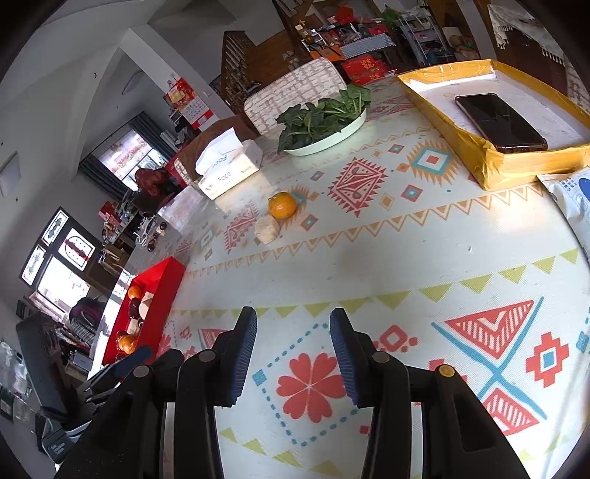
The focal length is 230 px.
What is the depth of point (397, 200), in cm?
19.1
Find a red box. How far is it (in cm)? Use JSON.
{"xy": [162, 278], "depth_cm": 32.6}
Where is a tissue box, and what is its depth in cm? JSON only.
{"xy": [242, 162], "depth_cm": 42.0}
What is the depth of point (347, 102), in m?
0.29
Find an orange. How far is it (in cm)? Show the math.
Pixel: (281, 205)
Opposite edges: (270, 214), (293, 197)
Apparent size = √((293 − 270)² + (214 − 197)²) = 29 px
Actual size ≈ 3.3 cm
Distance = focal length × actual size / apparent size = 230 × 3.3 / 29 = 26.2 cm
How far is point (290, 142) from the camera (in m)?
0.35
